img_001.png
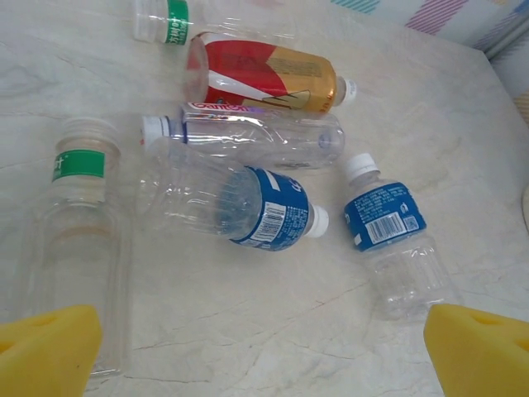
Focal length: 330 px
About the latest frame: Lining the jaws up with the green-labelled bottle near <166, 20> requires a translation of 86 millimetres left and 91 millimetres up.
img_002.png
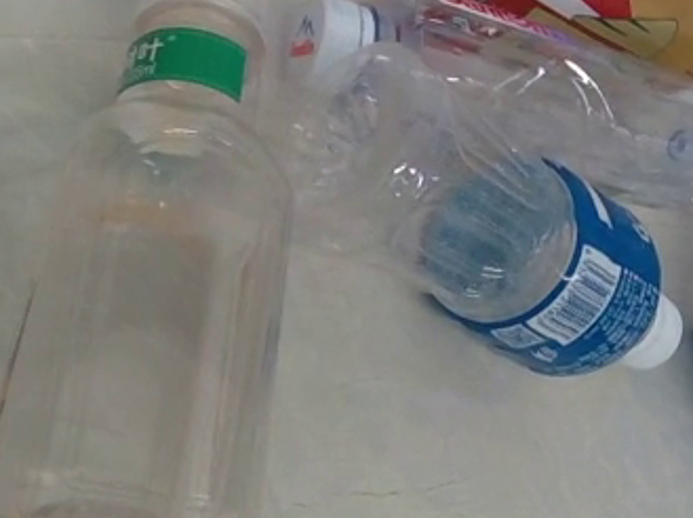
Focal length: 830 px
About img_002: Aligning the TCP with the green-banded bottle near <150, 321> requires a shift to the left.
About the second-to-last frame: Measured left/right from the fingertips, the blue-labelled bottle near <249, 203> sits 8 millimetres left.
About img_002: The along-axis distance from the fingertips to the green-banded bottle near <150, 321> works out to 81 millimetres.
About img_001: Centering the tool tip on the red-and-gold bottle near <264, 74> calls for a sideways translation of 4 millimetres right.
